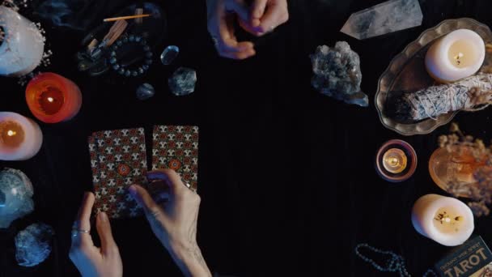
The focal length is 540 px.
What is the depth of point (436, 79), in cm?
78.2
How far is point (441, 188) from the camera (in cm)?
79.7
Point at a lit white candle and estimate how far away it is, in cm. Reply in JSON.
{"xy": [443, 219], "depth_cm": 76.4}
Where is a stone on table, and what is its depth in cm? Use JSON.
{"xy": [338, 74], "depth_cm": 77.3}
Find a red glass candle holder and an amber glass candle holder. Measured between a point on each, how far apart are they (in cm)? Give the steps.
Red glass candle holder: at (53, 98), depth ≈ 77.4 cm
Amber glass candle holder: at (454, 168), depth ≈ 78.0 cm
Offset in the image plane ≈ 58.4 cm
Depth offset = 78.0 − 77.4 = 0.6 cm
Total distance = √(offset in the image plane² + depth offset²) = √(58.4² + 0.6²) = 58.4 cm
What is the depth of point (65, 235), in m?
0.805
